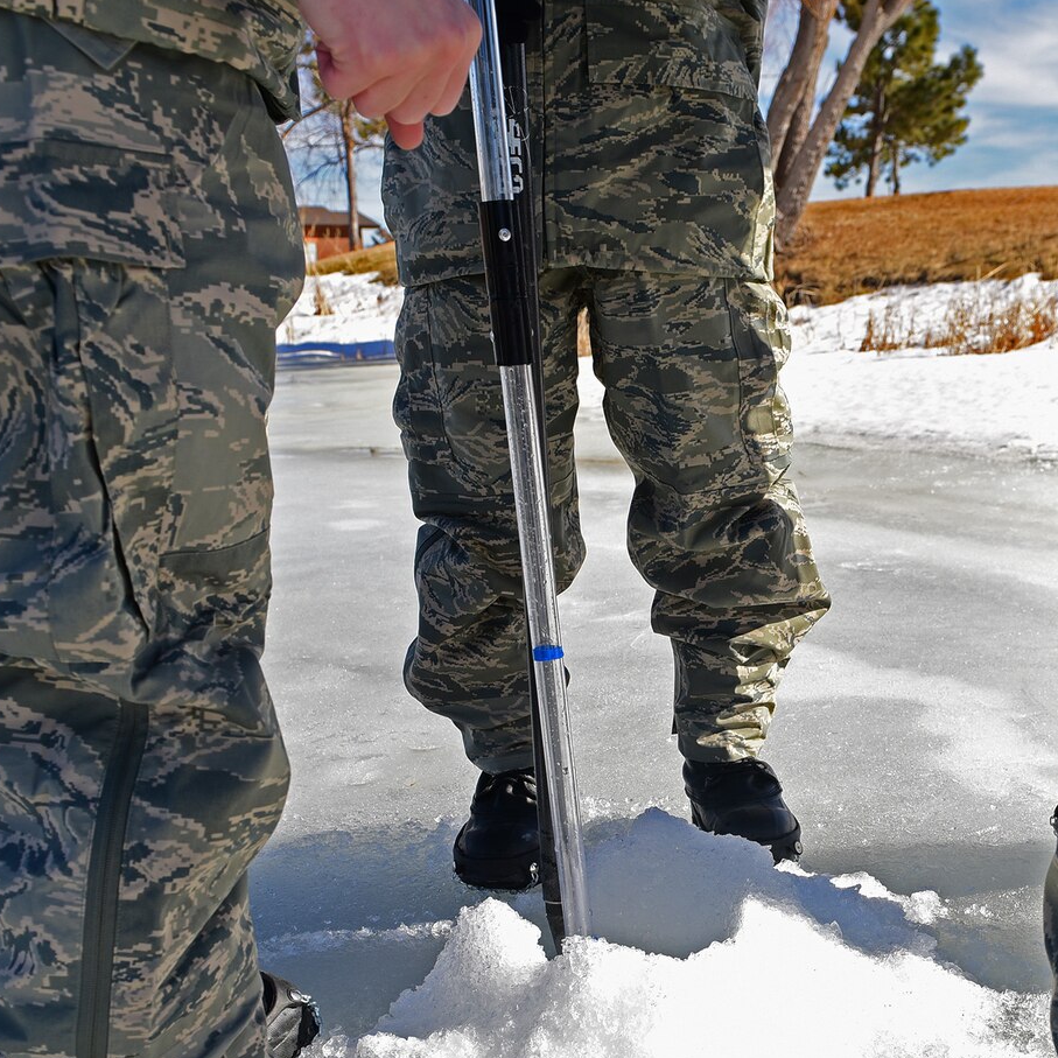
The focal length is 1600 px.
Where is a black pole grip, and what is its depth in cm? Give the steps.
Pixel: (512, 280)
Opposite edges: (508, 201), (517, 362)
Apparent span = √((517 − 508)² + (362 − 201)²) = 161 px
Real span ≈ 13.1 cm
Depth = focal length × real span / apparent span = 1600 × 13.1 / 161 = 130.2 cm
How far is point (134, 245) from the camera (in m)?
0.91
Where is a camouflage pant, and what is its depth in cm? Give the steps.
Pixel: (675, 497)
Opposite edges: (573, 273), (689, 758)
Apparent span = √((689 − 573)² + (758 − 273)²) = 499 px
Real span ≈ 54.2 cm
Depth = focal length × real span / apparent span = 1600 × 54.2 / 499 = 173.8 cm
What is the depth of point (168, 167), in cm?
92.2
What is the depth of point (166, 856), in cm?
98.3
